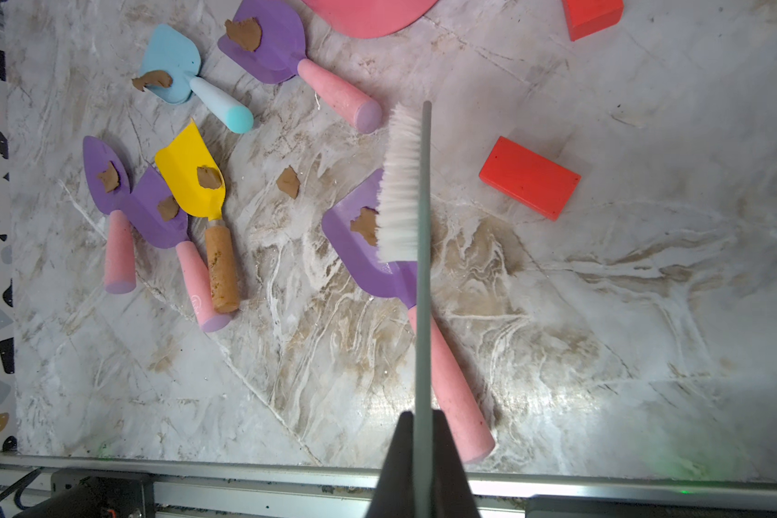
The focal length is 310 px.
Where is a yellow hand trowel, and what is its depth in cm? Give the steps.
Position in the image: (185, 164)
Edges: (175, 137), (238, 291)
Span in pixels = sqrt((238 - 175)**2 + (291 - 137)**2) = 166 px
True span ~ 17.8 cm
Depth = focal length * true span / span in pixels = 310 * 17.8 / 166 = 33.2 cm
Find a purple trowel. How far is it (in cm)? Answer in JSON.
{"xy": [164, 234], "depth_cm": 35.0}
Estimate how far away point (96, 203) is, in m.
0.399
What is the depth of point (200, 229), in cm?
34.0
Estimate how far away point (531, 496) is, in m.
0.212
